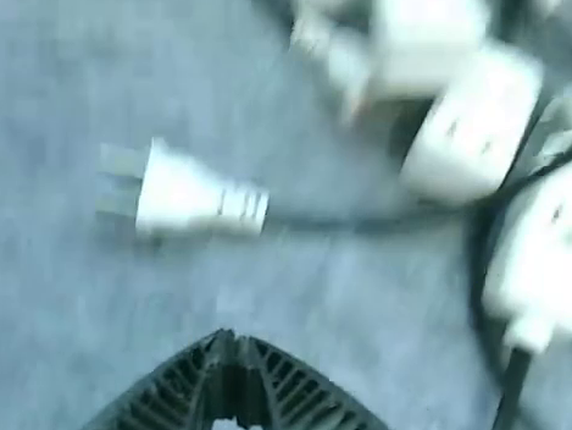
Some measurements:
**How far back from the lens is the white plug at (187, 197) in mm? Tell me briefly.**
About 169 millimetres.

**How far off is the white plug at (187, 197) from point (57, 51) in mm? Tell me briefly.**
78 millimetres

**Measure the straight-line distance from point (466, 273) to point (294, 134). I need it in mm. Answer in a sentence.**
They're about 75 millimetres apart.

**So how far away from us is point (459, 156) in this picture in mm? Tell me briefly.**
Depth: 177 millimetres.

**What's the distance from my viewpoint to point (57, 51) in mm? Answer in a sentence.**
It's about 197 millimetres away.

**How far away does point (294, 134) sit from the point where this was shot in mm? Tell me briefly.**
194 millimetres, roughly.

